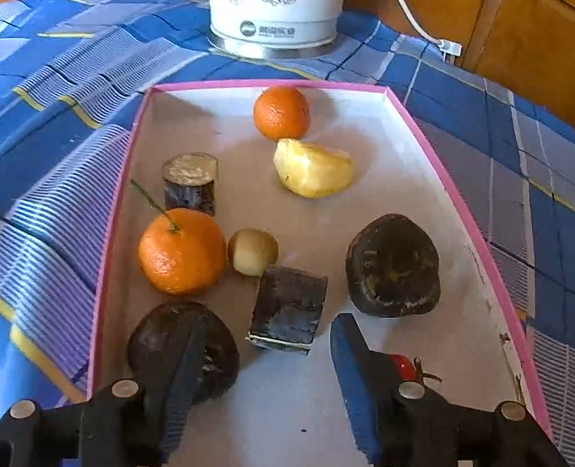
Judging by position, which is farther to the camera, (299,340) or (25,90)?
(25,90)

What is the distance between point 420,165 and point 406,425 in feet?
0.622

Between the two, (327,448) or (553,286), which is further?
(553,286)

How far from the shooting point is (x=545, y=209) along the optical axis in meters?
0.254

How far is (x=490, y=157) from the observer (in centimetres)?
28.0

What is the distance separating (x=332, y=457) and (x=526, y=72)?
21.02 inches

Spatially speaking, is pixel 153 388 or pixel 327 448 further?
pixel 327 448

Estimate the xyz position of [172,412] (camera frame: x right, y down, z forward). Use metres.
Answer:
(-0.026, 0.042, 0.072)

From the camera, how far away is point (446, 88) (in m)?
0.347

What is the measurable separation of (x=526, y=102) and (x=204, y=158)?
0.442 metres

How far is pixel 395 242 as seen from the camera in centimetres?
16.1

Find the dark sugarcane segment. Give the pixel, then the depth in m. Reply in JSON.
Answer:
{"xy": [287, 310], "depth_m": 0.129}

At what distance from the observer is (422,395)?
0.074 meters

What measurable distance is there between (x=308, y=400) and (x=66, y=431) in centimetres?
10.4

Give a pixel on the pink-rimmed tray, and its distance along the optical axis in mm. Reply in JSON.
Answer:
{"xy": [422, 192], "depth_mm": 222}

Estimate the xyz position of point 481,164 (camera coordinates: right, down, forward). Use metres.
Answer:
(0.169, -0.058, 0.269)

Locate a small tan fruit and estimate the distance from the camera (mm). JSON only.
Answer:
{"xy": [252, 251], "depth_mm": 160}

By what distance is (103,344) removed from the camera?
12.2cm

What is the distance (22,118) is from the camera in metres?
0.241

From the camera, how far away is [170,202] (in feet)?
0.612
